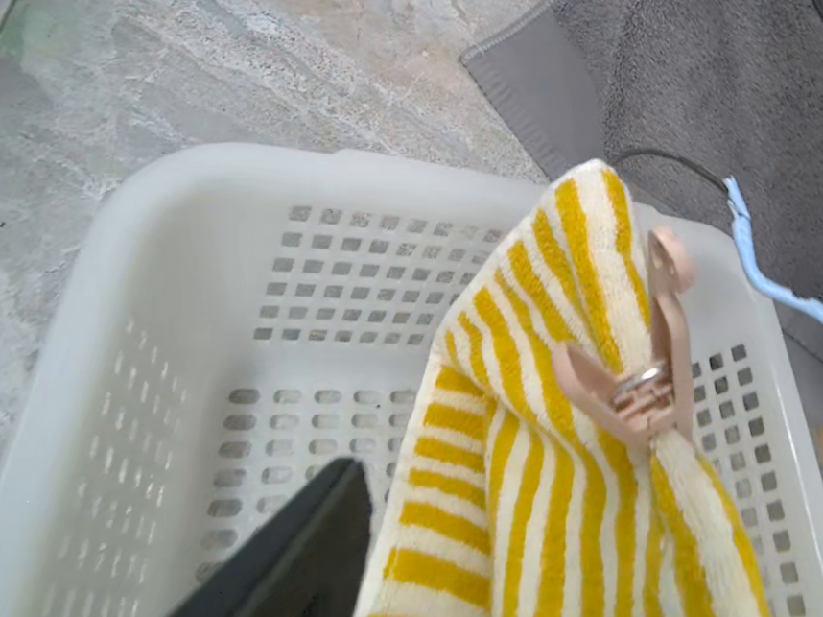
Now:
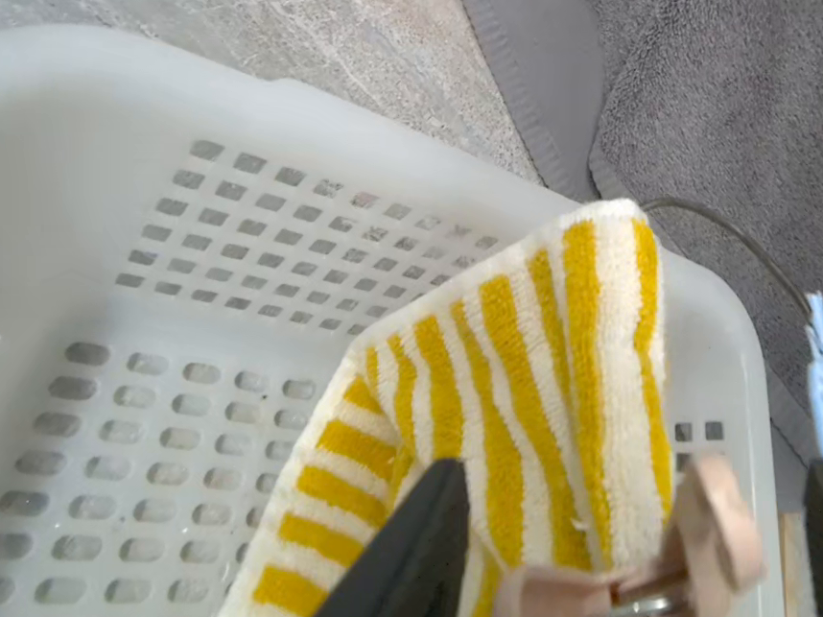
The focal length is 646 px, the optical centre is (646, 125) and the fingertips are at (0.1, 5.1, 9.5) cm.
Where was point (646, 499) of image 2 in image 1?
[639, 337]
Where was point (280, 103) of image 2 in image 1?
[343, 165]
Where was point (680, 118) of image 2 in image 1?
[662, 112]
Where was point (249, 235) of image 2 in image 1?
[341, 275]
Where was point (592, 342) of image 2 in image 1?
[587, 251]
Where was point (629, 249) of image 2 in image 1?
[602, 189]
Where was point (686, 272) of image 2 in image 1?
[690, 230]
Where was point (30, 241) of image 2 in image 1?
[195, 309]
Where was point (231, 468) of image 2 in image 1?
[366, 462]
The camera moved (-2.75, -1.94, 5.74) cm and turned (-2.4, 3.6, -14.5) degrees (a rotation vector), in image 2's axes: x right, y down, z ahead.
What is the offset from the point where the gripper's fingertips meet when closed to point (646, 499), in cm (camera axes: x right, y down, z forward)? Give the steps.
Match in image 1: (639, 337)
Lens distortion: small
Without the rotation = (639, 337) rotated by (2.4, -3.6, 14.5) degrees = (550, 295)
Shift in y = 295 - 499 = -204 px
Pixels from centre = 295 - 125 = 170 px
Depth = (focal length * move down - pixels from centre * move ahead) / shift = (646 * (-1.94) - 170 * 5.74) / (-204) = (-1253.24 - 975.8) / (-204) = -2229.04 / (-204) = 10.9 cm
Right of the camera ~ 0.0 cm
Down from the camera ~ 5.9 cm
Offset = (right, down, depth) - fingertips = (0.0, 5.9, 10.9) - (0.1, 5.1, 9.5) = (-0.1, 0.8, 1.4) cm
If I closed now, would that point be between the fingertips? maybe
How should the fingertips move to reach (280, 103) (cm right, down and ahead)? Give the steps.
Match in image 1: (343, 165)
Lens distortion: small, but non-square pixels can throw off triangulation
Depth ~ 16.7 cm
Right of the camera = (x - centre x) * depth / focal length = (280 - 646) * 16.7 / 646 = -9.5 cm
Down from the camera = (y - centre y) * depth / focal length = (103 - 125) * 16.7 / 646 = -0.6 cm
Offset = (right, down, depth) - fingertips = (-9.5, -0.6, 16.7) - (0.1, 5.1, 9.5) = (-9.6, -5.7, 7.2) cm
If I closed now, would that point be between the fingertips? no
